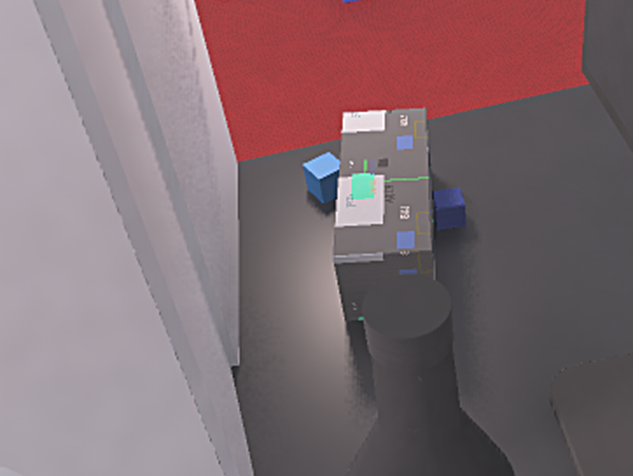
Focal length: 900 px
[request] Find the distance between the box @ (x=382, y=203) and the camera. Report lengths in millimetres. Digits only.
[reply] 704
[request] For this image, determine the depth of the surface at (x=432, y=151). Report lengths in millimetres. Digits only.
[reply] 863
[request] What's the extra depth of the surface at (x=495, y=319) beyond the surface at (x=49, y=112) (millimetres)? Digits only.
[reply] 348
[request] What's nearer the camera in this picture, the surface at (x=210, y=30) or the block @ (x=322, y=177)?
[reply] block @ (x=322, y=177)
[request] Please identify which of the surface at (x=411, y=174) and the surface at (x=208, y=433) is nearest the camera.
[reply] surface at (x=208, y=433)
[request] Would you say the surface at (x=453, y=196) sits under 600mm away from the camera? (Y/N)
[reply] N
